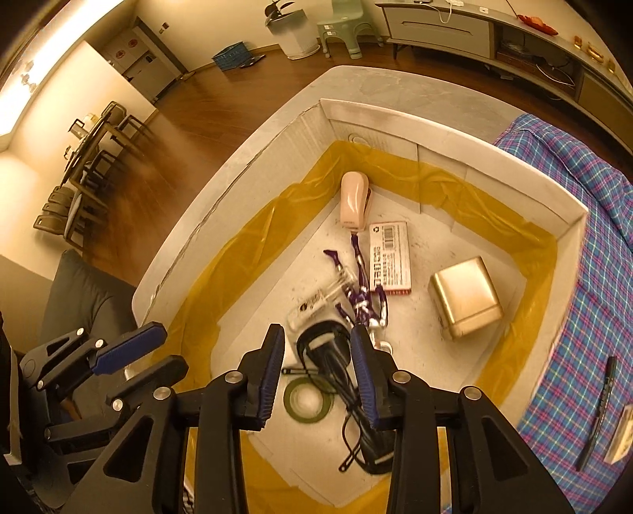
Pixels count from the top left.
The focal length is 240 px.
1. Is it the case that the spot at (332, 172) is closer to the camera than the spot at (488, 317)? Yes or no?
no
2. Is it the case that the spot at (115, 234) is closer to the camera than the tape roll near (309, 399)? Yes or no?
no
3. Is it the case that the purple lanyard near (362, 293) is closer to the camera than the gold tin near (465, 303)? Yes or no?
no
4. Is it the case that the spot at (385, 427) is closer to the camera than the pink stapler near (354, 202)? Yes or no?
yes
